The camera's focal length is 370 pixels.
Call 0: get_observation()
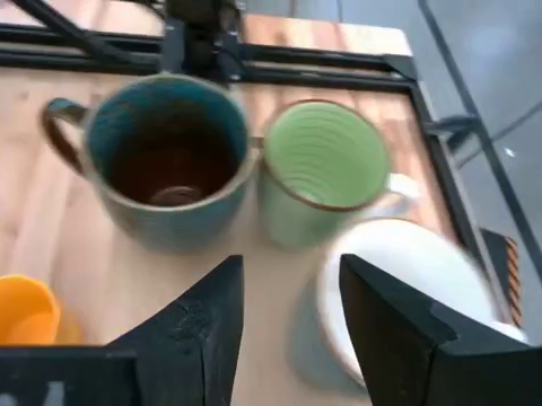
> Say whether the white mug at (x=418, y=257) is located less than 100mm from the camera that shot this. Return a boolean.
false
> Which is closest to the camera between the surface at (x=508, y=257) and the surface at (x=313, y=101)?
the surface at (x=313, y=101)
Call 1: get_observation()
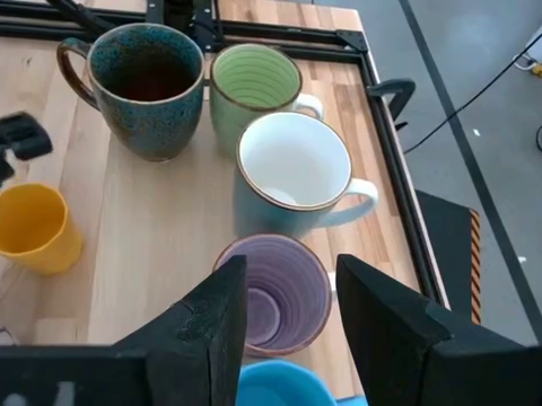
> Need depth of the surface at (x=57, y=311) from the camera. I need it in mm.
about 439mm
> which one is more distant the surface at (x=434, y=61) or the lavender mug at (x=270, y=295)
the surface at (x=434, y=61)
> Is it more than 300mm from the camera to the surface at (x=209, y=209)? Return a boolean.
true
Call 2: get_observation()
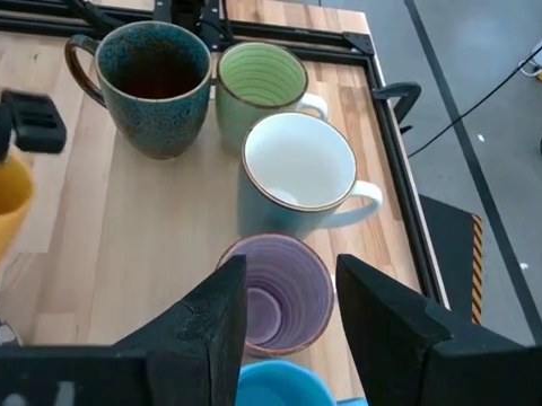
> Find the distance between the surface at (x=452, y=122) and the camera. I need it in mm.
about 2119mm
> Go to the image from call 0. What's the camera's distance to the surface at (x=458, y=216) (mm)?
about 535mm
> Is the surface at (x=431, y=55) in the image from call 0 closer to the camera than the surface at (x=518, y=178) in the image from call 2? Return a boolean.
false
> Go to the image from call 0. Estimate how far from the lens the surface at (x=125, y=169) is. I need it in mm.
about 248mm
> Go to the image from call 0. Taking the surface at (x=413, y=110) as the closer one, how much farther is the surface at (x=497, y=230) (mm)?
about 1047mm
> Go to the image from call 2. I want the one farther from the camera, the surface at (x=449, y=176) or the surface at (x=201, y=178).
the surface at (x=449, y=176)
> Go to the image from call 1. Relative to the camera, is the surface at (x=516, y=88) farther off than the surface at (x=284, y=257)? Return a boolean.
true
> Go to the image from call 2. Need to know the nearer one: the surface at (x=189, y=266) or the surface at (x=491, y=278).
the surface at (x=189, y=266)
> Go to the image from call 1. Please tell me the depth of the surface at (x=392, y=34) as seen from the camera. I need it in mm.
about 2460mm
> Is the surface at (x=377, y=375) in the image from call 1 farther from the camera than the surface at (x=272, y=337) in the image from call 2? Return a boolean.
false
